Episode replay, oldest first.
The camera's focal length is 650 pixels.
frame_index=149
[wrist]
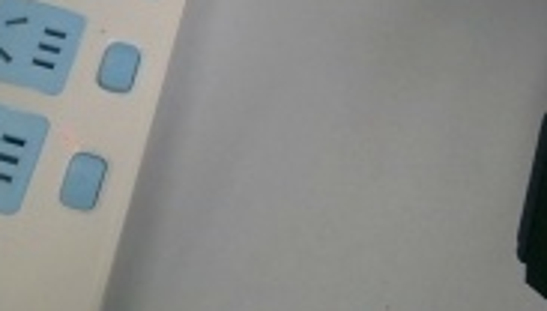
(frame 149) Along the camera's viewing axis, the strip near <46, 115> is 20cm out.
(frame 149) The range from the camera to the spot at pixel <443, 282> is 25cm.
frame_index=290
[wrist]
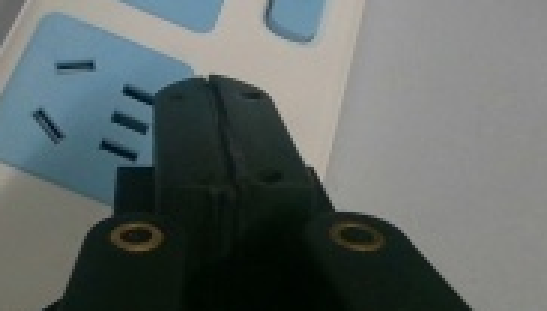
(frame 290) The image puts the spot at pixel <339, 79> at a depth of 14cm.
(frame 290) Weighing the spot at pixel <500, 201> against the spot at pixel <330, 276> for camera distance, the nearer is the spot at pixel <330, 276>.
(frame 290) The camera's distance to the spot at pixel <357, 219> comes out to 8cm.
